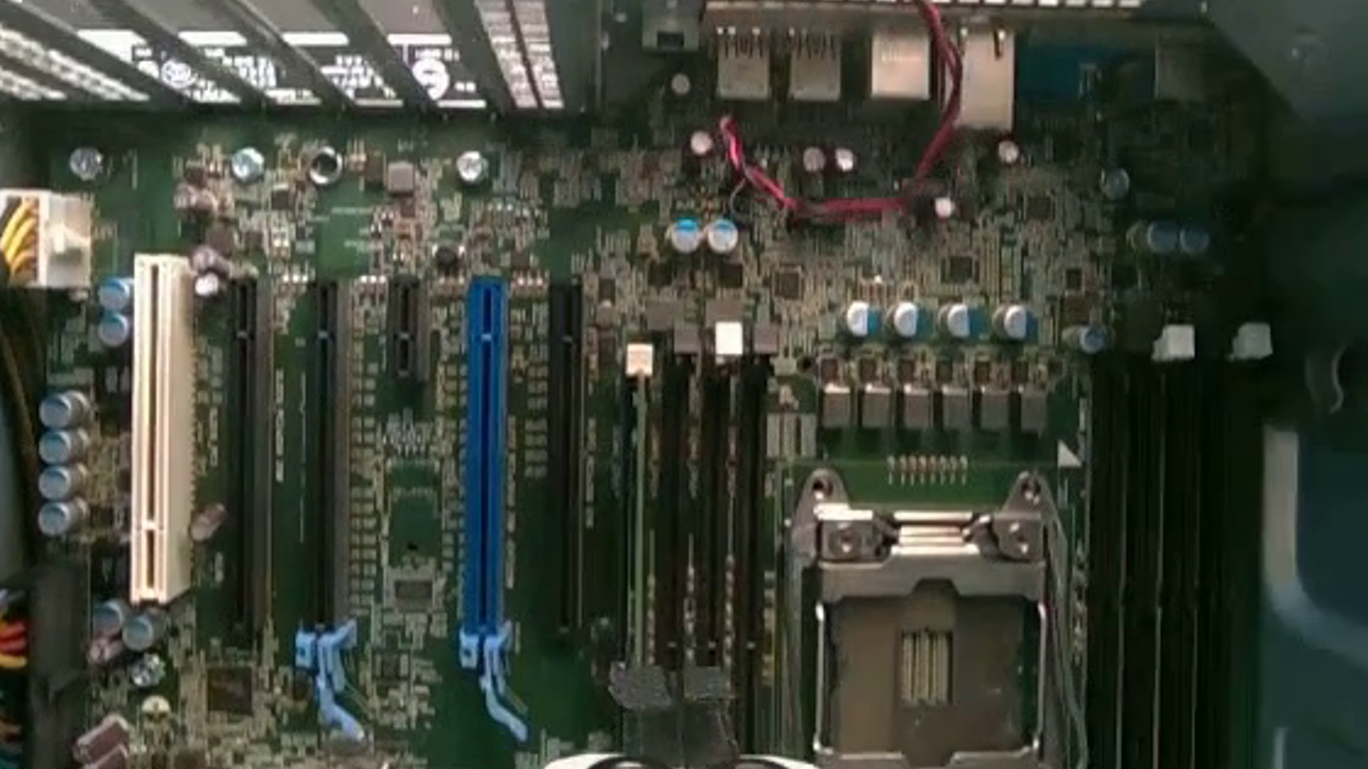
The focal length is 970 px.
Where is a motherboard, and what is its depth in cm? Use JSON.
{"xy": [477, 443], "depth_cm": 24.5}
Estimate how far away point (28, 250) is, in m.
0.224
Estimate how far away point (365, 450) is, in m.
0.253
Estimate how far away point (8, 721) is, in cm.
22.5
